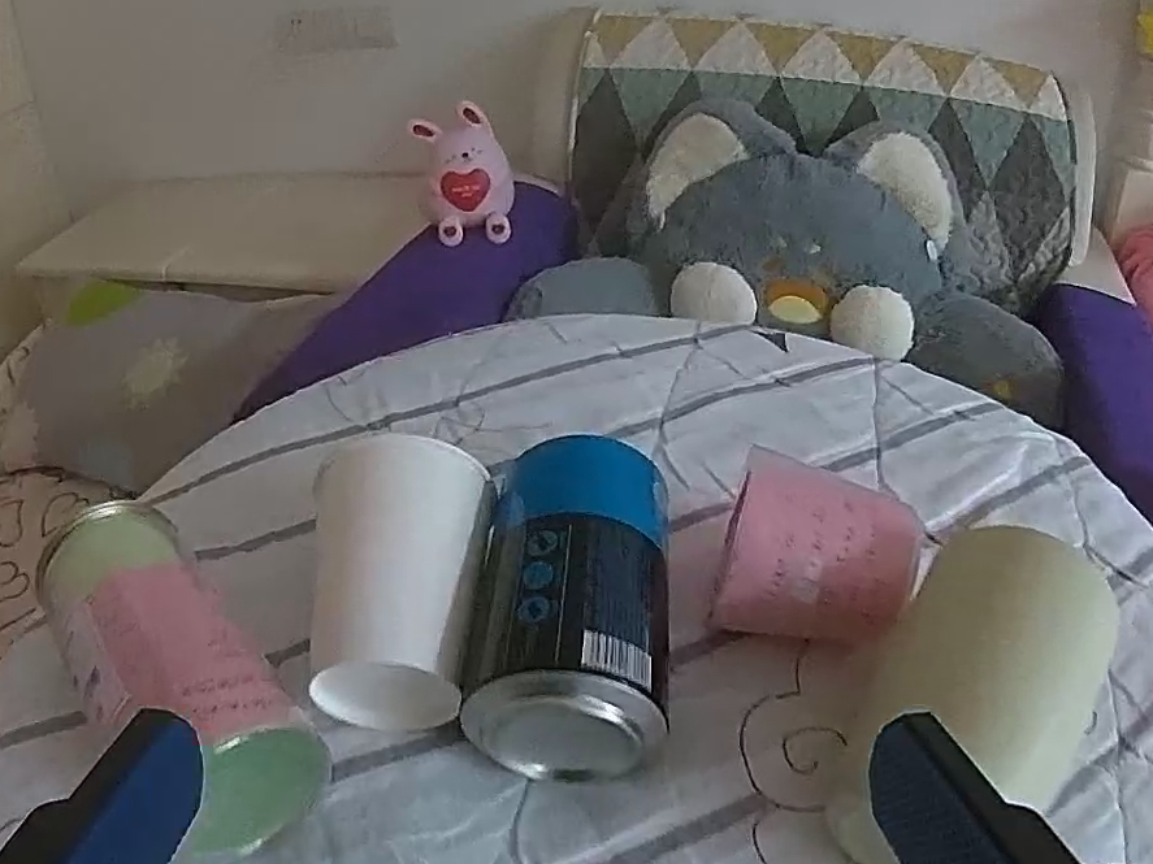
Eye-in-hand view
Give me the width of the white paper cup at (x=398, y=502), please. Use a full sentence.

The span of the white paper cup at (x=398, y=502) from edge to edge is 54 millimeters.

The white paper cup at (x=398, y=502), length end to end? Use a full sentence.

The physical length of the white paper cup at (x=398, y=502) comes to roughly 103 millimeters.

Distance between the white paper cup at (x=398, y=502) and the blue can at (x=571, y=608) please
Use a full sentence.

The distance separating the white paper cup at (x=398, y=502) and the blue can at (x=571, y=608) is roughly 74 millimeters.

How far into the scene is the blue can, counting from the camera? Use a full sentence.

The scene depth at the blue can is 236 millimeters.

